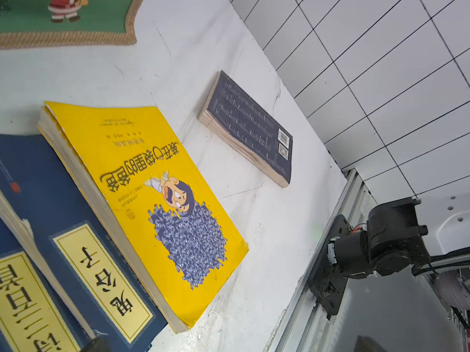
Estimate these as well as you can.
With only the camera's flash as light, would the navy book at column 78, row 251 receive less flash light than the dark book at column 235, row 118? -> No.
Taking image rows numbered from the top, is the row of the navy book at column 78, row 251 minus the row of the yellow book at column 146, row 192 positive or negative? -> Positive.
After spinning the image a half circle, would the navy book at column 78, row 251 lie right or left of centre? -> Right.
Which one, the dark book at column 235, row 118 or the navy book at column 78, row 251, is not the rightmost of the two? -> The navy book.
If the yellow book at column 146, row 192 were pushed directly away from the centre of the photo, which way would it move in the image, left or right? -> Left.
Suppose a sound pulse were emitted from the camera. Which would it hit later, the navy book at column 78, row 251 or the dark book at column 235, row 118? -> The dark book.
